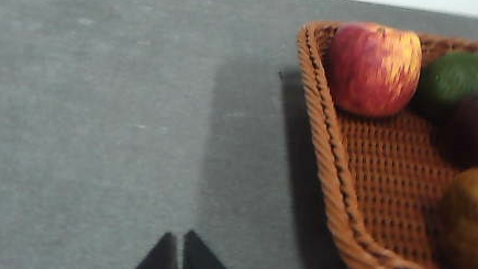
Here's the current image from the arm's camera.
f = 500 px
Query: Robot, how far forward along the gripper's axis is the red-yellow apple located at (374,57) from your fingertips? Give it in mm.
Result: 251 mm
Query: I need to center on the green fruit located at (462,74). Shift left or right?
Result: right
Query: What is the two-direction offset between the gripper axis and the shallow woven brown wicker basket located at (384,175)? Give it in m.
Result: 0.136 m to the right; 0.078 m down
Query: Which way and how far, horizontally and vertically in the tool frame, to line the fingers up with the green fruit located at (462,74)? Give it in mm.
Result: 211 mm to the right; 24 mm down
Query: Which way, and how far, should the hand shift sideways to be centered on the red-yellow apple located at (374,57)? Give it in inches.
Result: 5.4 in to the right
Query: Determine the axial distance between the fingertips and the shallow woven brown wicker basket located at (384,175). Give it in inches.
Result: 7.9 in
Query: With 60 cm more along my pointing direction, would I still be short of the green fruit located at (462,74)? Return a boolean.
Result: false
